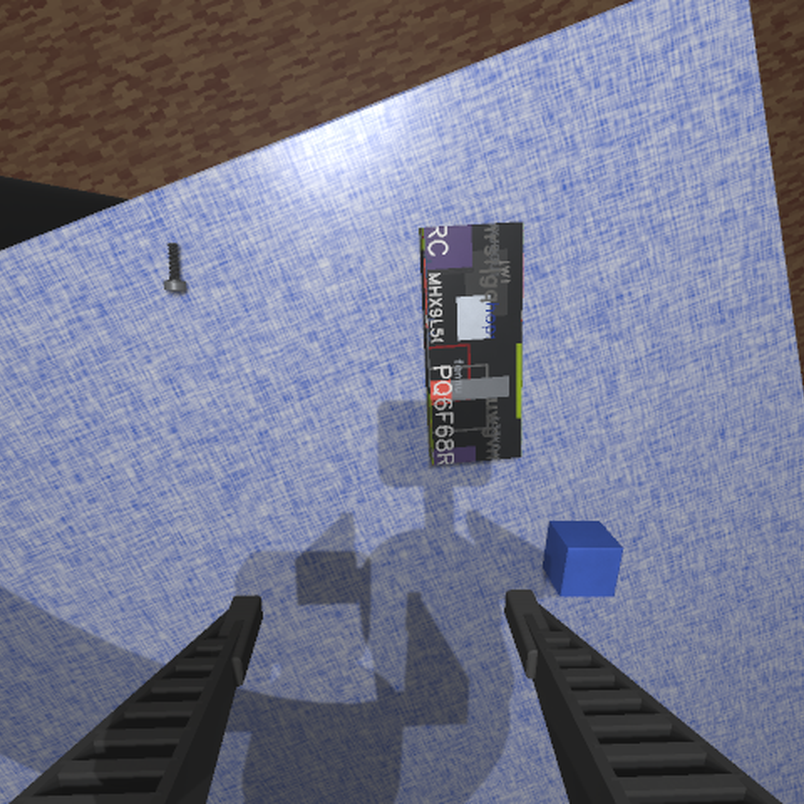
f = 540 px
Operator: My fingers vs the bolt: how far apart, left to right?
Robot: 146 mm to the left
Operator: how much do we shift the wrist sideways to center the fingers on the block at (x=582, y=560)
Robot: 164 mm to the right
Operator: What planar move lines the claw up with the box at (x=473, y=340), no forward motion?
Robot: 71 mm to the right, 28 mm up
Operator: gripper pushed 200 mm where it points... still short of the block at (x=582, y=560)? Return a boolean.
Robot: True
